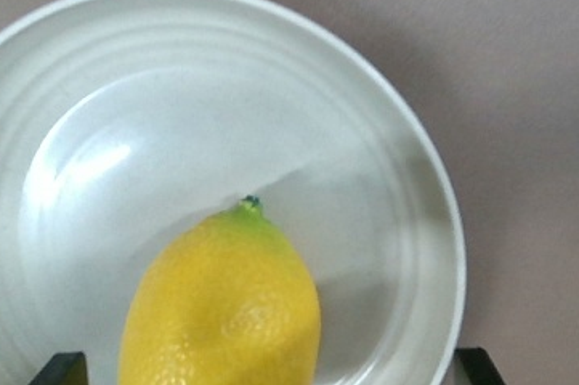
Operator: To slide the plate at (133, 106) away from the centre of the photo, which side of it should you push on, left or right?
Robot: Right.
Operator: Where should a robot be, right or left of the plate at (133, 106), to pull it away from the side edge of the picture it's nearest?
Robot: Right.
